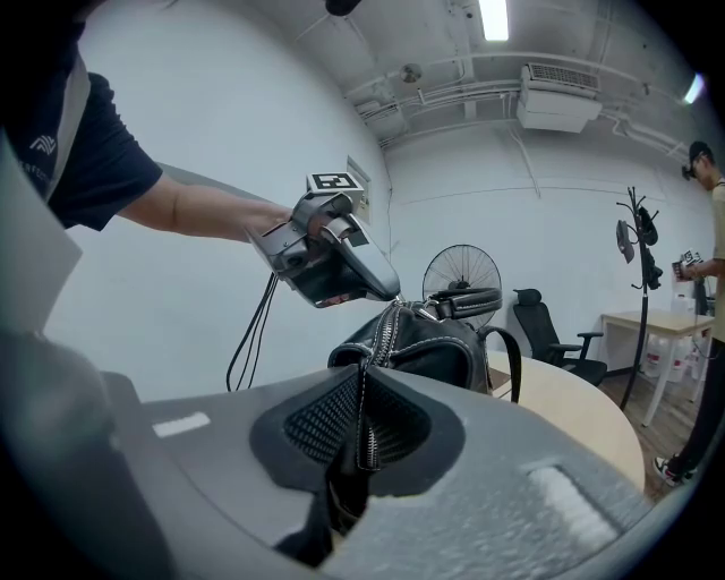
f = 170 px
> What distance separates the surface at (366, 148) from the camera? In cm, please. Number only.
162
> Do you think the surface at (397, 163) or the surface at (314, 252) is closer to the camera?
surface at (314, 252)
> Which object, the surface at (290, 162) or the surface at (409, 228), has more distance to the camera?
surface at (409, 228)
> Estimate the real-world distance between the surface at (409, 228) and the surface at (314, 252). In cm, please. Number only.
193
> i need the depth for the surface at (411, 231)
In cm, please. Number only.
191
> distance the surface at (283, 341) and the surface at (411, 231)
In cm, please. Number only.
171
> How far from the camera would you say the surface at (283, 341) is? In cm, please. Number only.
95
